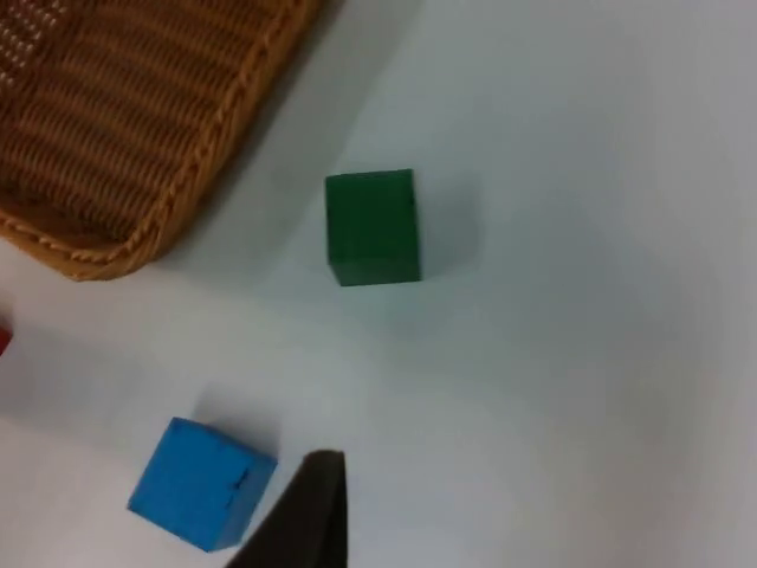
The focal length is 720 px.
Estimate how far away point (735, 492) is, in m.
0.37
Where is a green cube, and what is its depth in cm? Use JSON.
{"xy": [373, 228], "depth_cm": 38.3}
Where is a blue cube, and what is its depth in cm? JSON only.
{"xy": [202, 483], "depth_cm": 35.6}
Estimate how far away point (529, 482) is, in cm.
38.6
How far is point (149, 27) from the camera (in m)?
0.48
